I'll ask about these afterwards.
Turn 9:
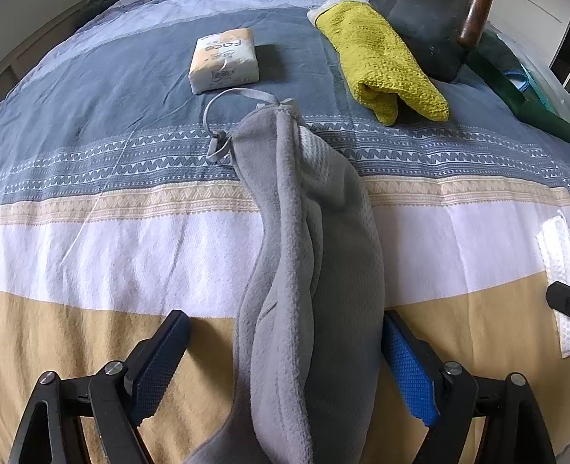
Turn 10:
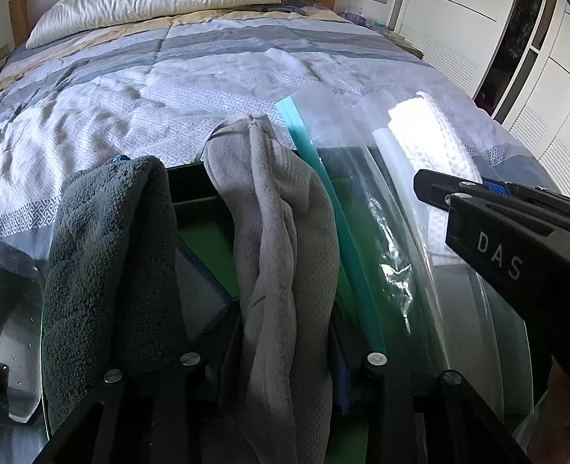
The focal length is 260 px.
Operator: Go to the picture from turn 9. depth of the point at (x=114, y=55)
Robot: It's 22.9 cm away.
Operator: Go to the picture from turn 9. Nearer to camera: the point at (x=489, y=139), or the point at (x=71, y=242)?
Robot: It's the point at (x=71, y=242).
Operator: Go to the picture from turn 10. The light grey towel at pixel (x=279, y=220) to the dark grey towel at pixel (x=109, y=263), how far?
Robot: I get 6.6 cm.
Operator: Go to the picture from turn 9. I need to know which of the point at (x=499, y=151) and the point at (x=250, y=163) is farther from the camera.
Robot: Farther: the point at (x=499, y=151)
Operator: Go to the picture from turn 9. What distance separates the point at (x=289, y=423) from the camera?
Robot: Approximately 6.2 cm.
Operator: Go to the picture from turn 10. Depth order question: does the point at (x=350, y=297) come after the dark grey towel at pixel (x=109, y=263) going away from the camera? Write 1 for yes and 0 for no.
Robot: 1
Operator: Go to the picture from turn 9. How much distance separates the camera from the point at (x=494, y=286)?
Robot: The camera is 10.7 cm from the point at (x=494, y=286).
